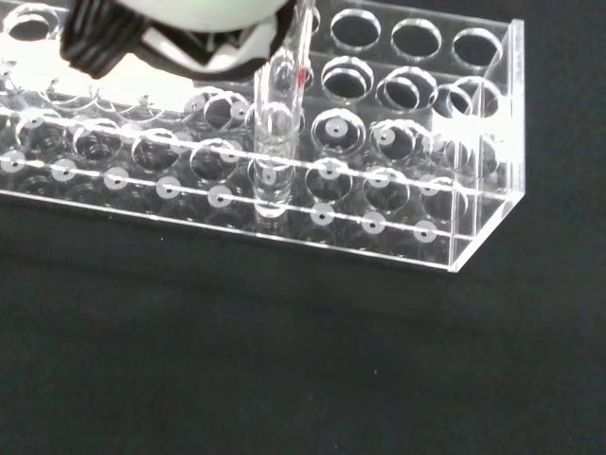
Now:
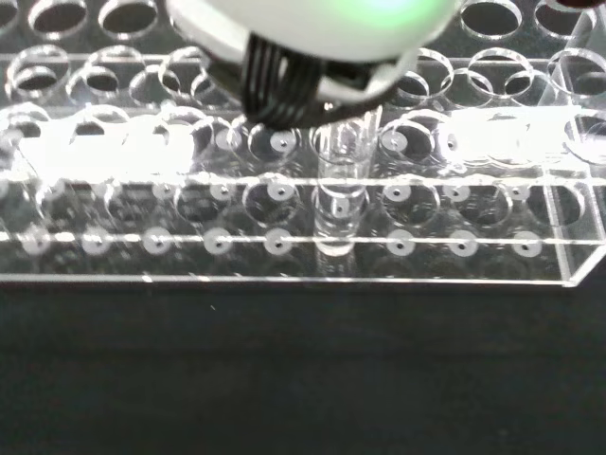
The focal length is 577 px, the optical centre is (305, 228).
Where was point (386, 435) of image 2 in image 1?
[280, 365]
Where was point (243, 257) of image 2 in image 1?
[190, 205]
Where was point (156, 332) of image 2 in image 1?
[106, 256]
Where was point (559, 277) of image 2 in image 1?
[446, 262]
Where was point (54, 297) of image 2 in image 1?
[22, 212]
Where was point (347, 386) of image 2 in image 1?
[257, 323]
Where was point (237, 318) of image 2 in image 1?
[176, 255]
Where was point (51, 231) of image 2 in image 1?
[26, 156]
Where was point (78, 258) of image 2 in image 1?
[47, 182]
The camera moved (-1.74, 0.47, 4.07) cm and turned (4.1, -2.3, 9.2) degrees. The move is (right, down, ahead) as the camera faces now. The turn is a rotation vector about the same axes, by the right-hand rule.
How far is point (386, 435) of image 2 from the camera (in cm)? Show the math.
Same point in image 1: (280, 365)
Lens distortion: small
With the camera's turn undone = (280, 365) rotated by (-4.1, 2.3, -9.2) degrees = (329, 410)
Parallax in x = 329 - 386 = -57 px
Pixels from centre = 329 - 305 = 24 px
Depth = (focal length · move right - pixels from centre · move ahead) / parallax = (577 · (-1.74) - 24 · 4.07) / (-57) = (-1003.98 - 97.68) / (-57) = -1101.66 / (-57) = 19.3 cm
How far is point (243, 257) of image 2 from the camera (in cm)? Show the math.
Same point in image 1: (190, 205)
Lens distortion: small
With the camera's turn undone = (190, 205) rotated by (-4.1, 2.3, -9.2) degrees = (215, 263)
Parallax in x = 215 - 243 = -28 px
Pixels from centre = 215 - 305 = -90 px
Depth = (focal length · move right - pixels from centre · move ahead) / parallax = (577 · (-1.74) - (-90) · 4.07) / (-28) = (-1003.98 - (-366.3)) / (-28) = -637.68 / (-28) = 22.8 cm
